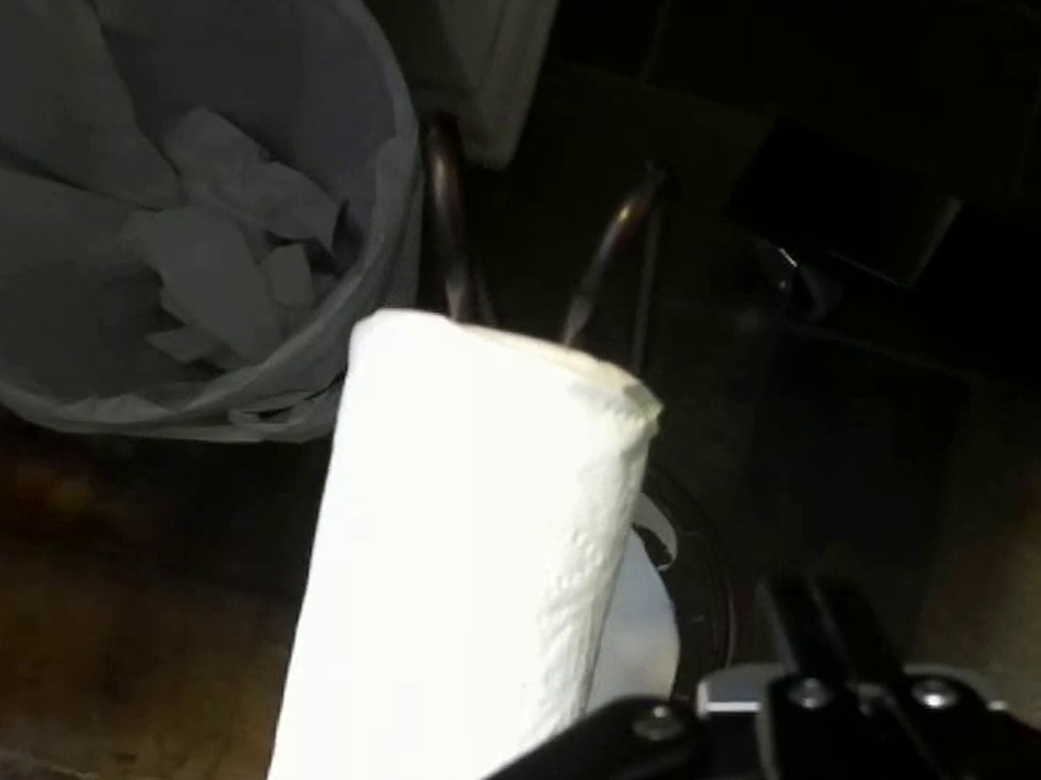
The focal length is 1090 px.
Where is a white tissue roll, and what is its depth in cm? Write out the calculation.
Position in the image: (496, 427)
Endpoints: (305, 595), (594, 651)
Apparent span = √((594 − 305)² + (651 − 595)²) = 294 px
Real span ≈ 5.2 cm
Distance from the camera = focal length × real span ÷ apparent span = 1090 × 5.2 ÷ 294 = 19.3 cm
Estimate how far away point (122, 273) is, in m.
0.692
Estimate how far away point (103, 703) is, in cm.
76.5
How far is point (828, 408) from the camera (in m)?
0.829
